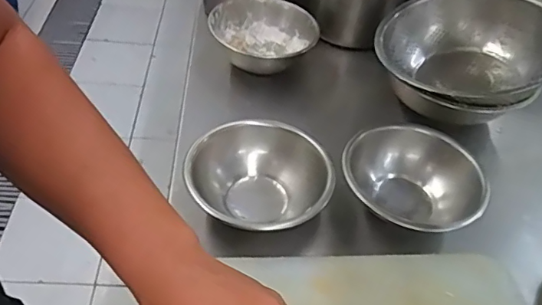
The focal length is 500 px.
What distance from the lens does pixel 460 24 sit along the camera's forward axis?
0.732 meters

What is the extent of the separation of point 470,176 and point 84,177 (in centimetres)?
41.2

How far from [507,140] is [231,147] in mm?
380

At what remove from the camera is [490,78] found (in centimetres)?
72.4

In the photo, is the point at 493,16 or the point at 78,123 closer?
the point at 78,123

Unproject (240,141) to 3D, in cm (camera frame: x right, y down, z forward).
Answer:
(-3.4, -1.2, 55.4)

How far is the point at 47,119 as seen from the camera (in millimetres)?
338

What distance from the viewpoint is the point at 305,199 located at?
0.562 metres

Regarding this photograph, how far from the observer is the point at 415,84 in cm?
60.6

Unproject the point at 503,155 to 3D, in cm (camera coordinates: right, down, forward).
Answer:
(30.6, 0.4, 67.0)

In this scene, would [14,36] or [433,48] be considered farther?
[433,48]

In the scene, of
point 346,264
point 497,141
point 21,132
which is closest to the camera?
point 21,132

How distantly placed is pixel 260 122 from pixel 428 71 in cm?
31.0

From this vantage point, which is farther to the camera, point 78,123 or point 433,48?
point 433,48

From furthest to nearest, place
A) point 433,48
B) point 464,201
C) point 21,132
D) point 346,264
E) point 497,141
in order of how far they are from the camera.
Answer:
point 433,48 → point 497,141 → point 464,201 → point 346,264 → point 21,132

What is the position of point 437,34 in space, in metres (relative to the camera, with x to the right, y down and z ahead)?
(0.241, -0.172, 0.738)

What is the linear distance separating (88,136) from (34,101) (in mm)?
42

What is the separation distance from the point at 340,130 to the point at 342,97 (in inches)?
2.04

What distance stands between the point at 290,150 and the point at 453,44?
13.09 inches

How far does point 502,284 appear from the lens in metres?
0.466

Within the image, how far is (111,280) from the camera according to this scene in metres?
1.423

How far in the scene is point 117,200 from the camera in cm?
32.4

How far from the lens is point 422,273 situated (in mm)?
480
